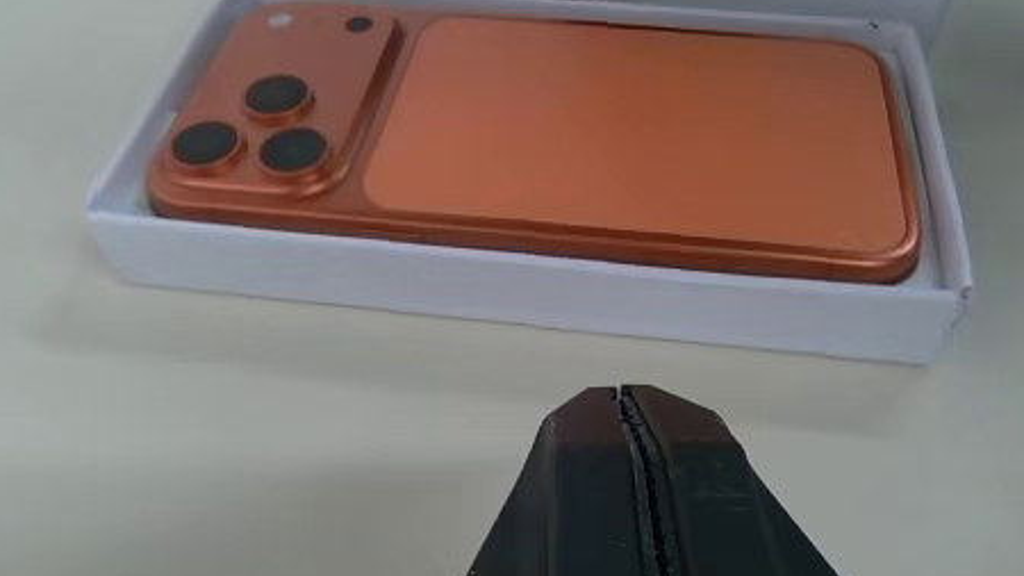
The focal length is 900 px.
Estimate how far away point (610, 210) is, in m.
0.178
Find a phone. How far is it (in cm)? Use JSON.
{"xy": [376, 94], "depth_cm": 20.2}
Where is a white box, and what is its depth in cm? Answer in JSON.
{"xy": [902, 322], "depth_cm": 16.8}
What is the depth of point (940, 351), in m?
0.173
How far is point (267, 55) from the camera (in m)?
0.209
